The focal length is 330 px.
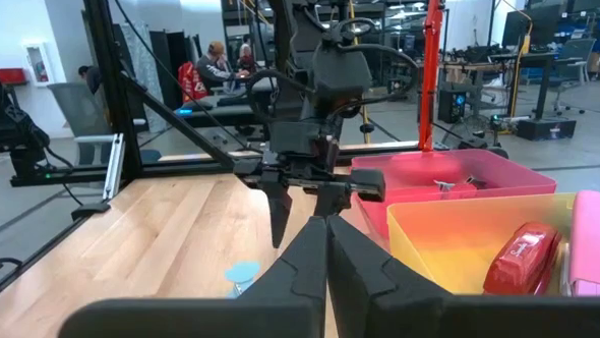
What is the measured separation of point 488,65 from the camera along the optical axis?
3.708 metres

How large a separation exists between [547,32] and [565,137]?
1.179 metres

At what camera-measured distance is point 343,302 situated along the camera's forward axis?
0.080 meters

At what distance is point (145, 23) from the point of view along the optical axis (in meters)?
4.694

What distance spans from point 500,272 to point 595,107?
6.196 meters

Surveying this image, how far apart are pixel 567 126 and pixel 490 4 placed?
2071 mm

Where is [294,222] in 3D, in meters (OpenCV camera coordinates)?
(-0.009, 0.085, 0.520)

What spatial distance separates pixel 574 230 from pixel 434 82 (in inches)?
14.99

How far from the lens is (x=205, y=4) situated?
474.1cm

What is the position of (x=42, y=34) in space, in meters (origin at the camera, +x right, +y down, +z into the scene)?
(-2.987, -1.562, 3.753)

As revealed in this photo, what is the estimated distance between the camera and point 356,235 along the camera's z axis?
87 millimetres

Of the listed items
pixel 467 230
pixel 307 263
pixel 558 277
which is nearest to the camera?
pixel 307 263

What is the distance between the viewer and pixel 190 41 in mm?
4864

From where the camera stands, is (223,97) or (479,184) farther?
(223,97)

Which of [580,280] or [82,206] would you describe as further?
[82,206]

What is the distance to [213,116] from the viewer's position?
1.244 m

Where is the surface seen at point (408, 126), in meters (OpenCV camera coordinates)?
(1.354, -0.527, 4.141)

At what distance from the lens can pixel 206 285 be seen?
1.251 ft

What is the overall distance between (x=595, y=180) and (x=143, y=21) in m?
5.482

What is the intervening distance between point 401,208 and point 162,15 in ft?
17.392

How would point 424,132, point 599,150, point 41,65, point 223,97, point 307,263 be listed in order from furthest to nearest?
1. point 41,65
2. point 599,150
3. point 223,97
4. point 424,132
5. point 307,263

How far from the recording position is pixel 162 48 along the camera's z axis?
185.61 inches
